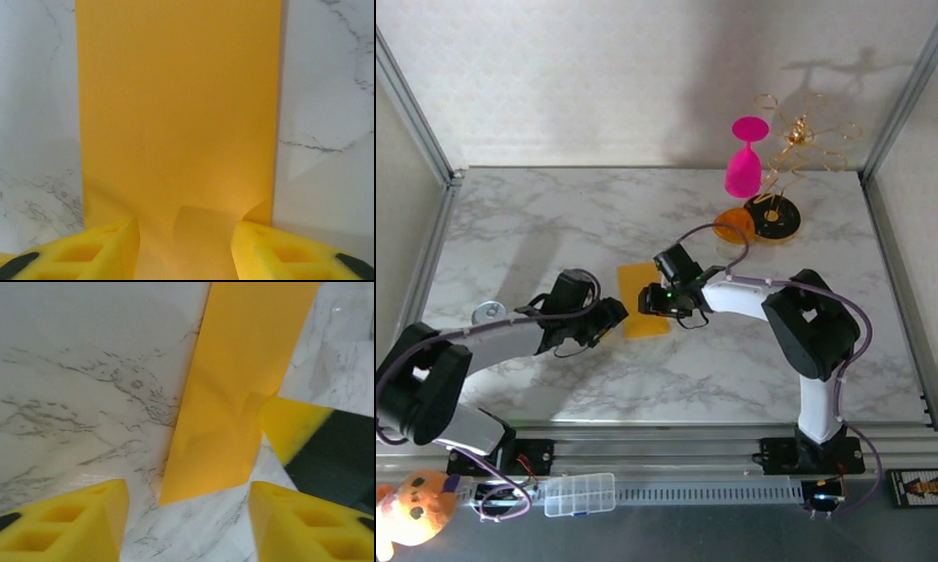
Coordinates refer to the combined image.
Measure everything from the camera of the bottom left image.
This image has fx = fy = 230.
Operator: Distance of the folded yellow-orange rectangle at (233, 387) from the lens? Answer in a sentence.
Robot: The folded yellow-orange rectangle at (233, 387) sits 14.2 cm from the camera.
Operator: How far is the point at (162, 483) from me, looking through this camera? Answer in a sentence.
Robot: The camera sees the point at (162, 483) at a depth of 13.1 cm.
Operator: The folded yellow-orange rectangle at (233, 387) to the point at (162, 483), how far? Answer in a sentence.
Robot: The distance of the folded yellow-orange rectangle at (233, 387) from the point at (162, 483) is about 7.2 cm.
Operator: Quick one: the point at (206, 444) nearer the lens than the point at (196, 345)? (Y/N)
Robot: N.
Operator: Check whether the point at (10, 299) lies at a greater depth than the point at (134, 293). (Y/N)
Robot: N.
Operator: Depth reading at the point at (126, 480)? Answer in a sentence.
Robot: The image puts the point at (126, 480) at a depth of 11.3 cm.
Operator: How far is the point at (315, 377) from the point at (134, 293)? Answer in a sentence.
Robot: The point at (315, 377) and the point at (134, 293) are 19.7 cm apart.
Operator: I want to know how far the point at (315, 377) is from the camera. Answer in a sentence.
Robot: The z-distance from the camera to the point at (315, 377) is 22.0 cm.
